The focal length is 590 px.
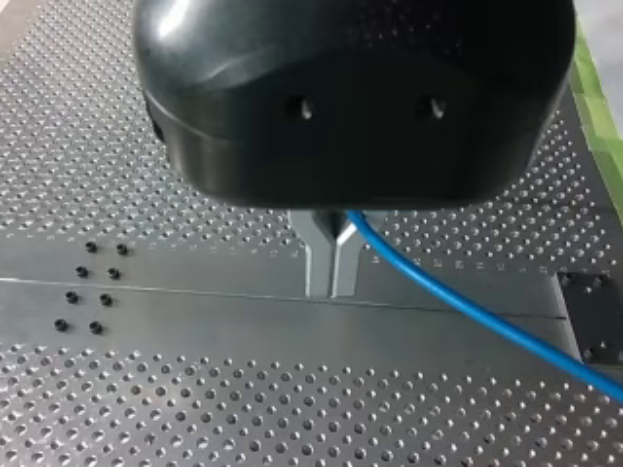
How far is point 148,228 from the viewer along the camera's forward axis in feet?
1.93

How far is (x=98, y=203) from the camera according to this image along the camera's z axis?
60.9 centimetres

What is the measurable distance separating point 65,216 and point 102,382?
0.20 metres

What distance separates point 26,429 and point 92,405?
0.165ft

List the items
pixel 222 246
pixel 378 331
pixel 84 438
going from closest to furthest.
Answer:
pixel 84 438
pixel 378 331
pixel 222 246

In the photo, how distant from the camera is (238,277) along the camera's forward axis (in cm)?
55.3

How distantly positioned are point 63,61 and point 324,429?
1.977 ft

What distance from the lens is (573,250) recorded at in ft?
1.96

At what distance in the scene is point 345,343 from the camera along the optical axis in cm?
51.0

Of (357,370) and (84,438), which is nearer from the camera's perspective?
(84,438)

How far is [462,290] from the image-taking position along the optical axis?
0.56 m

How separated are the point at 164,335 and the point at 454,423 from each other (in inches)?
9.85

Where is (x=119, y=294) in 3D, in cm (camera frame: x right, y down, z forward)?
(-17.5, 5.6, 53.2)

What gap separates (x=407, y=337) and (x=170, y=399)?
0.21 meters

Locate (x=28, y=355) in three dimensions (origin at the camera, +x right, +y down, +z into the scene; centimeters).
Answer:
(-23.7, 10.2, 48.6)

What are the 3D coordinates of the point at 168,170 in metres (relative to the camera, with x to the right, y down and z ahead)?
(-0.158, -0.070, 0.649)

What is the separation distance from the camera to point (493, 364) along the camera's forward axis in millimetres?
504

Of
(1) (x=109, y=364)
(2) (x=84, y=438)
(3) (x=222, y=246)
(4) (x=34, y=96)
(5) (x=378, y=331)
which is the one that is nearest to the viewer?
(2) (x=84, y=438)

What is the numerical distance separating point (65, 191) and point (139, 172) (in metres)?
0.08

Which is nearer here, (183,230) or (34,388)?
(34,388)

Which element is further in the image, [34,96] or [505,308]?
[34,96]

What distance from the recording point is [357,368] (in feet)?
1.62

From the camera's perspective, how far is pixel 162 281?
545mm
